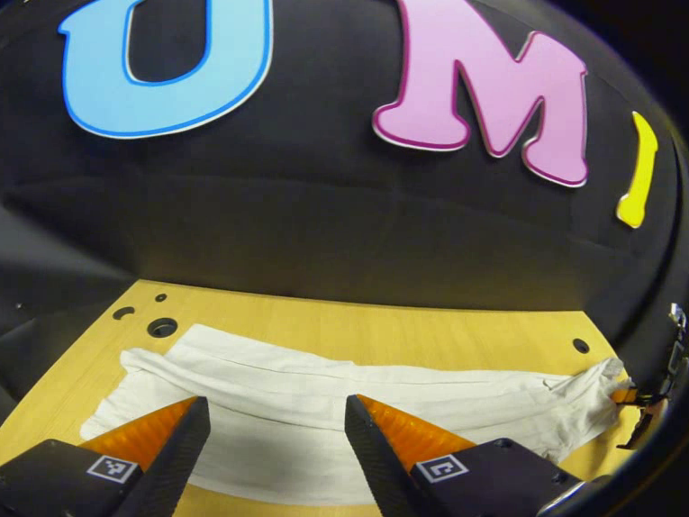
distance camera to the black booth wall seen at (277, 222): 382 mm
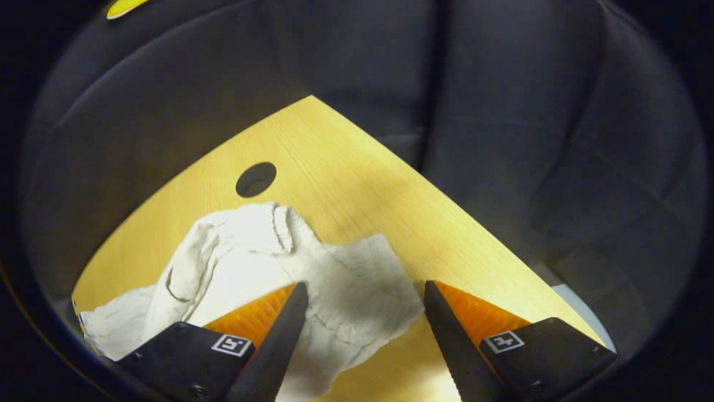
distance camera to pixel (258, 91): 299 mm
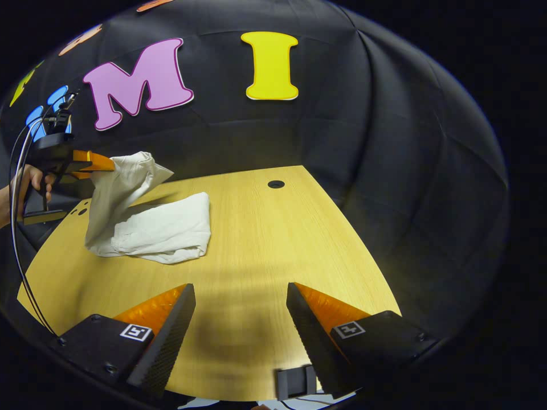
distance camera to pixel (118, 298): 219 mm
